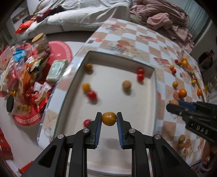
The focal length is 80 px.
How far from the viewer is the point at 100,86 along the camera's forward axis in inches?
8.51

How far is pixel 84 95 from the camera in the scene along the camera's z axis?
0.20 metres

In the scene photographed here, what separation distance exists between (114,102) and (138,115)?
68 mm

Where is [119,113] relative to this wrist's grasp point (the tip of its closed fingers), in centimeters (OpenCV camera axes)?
(1.4, -0.6, -1.6)

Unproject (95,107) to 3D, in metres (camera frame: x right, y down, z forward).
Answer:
(-0.032, 0.033, 0.194)

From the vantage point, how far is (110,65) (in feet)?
0.81

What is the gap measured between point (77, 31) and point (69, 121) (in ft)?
5.25

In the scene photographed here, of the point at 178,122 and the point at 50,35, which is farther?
the point at 50,35

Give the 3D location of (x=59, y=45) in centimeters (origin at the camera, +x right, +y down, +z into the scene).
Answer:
(-42.1, -40.0, 53.6)

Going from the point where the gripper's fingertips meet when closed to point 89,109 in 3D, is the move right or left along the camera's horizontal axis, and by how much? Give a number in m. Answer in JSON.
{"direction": "left", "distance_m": 0.046}

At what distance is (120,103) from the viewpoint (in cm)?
20.3

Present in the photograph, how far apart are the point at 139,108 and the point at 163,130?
0.348 ft

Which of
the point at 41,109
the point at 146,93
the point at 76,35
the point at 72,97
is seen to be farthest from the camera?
the point at 76,35

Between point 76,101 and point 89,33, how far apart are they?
1.41 m

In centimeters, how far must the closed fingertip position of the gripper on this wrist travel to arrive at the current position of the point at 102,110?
6.4

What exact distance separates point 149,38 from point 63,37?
142.4cm

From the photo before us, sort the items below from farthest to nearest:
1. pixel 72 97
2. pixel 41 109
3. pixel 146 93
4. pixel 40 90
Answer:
pixel 40 90 → pixel 41 109 → pixel 146 93 → pixel 72 97

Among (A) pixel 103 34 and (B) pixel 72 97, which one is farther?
(A) pixel 103 34

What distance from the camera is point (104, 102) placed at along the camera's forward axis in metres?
0.20

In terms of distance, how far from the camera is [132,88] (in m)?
0.22

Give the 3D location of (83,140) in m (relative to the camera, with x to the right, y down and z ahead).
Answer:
(-0.023, 0.042, 0.063)

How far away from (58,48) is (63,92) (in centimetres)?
55.8

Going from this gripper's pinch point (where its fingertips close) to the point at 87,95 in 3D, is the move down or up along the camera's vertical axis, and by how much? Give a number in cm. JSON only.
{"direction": "up", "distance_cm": 2.8}

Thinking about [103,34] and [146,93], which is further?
[103,34]

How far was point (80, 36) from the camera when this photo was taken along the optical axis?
1085 mm

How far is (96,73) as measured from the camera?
0.23 metres

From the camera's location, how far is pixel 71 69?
0.763 feet
